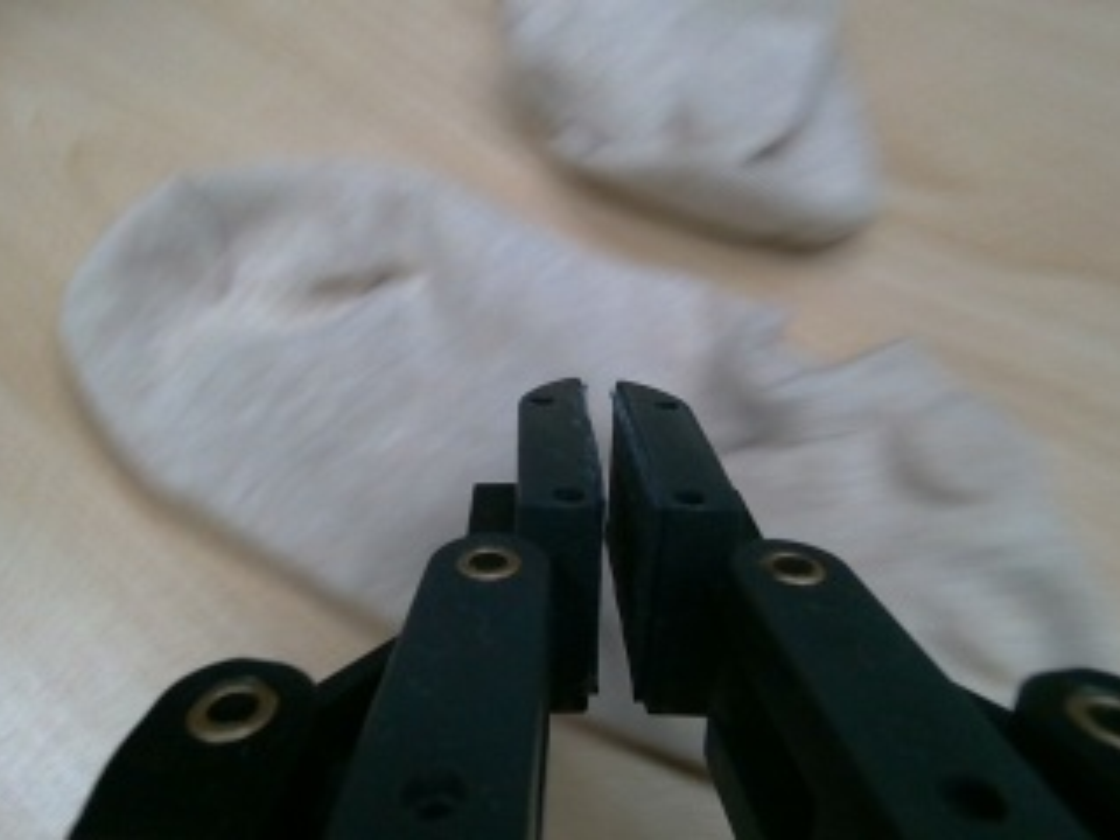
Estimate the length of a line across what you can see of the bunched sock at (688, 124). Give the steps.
Real size ≈ 7.9 cm
Endpoints: (530, 124), (862, 124)
Apparent size = 862 − 530 = 332 px
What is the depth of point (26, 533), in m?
0.12
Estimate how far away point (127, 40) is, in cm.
18.7
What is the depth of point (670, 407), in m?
0.10
